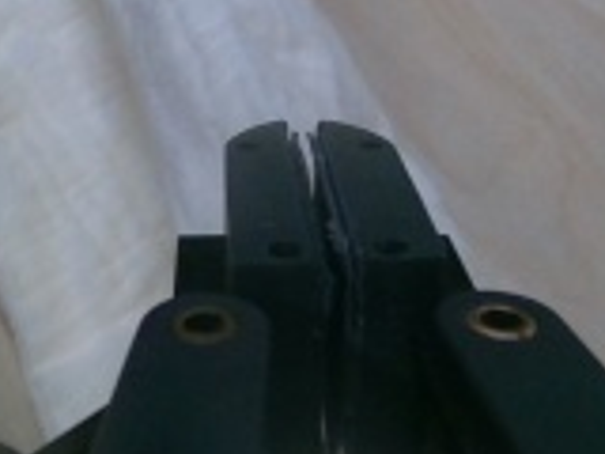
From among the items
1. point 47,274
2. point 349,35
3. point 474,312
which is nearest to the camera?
point 474,312

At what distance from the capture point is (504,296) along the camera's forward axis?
0.254 feet

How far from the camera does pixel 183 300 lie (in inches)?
2.96

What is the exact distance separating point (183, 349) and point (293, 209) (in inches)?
0.99

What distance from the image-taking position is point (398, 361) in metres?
0.083

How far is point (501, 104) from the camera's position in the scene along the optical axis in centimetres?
19.3

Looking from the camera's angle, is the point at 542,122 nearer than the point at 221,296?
No

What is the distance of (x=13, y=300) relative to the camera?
0.174 m

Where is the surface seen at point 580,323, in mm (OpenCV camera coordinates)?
(53, 18, 165)

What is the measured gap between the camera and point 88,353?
0.166 metres

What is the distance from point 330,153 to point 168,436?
53 mm

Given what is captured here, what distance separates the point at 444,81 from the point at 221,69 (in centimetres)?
5.9

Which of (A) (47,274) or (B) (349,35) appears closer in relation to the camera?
(A) (47,274)

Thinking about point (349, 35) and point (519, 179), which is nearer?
point (519, 179)

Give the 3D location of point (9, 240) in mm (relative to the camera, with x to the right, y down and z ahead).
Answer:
(-66, 3, 180)

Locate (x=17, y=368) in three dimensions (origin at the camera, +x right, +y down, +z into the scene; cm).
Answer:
(-5.9, 2.9, 16.7)

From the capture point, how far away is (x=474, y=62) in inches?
7.85

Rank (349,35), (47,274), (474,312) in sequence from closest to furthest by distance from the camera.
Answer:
(474,312) → (47,274) → (349,35)

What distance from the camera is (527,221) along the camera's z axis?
17.7cm

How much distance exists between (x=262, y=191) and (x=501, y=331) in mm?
31

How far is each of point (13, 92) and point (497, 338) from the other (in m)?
0.163

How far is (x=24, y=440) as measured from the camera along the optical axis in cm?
15.9

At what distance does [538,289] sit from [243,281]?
0.338ft
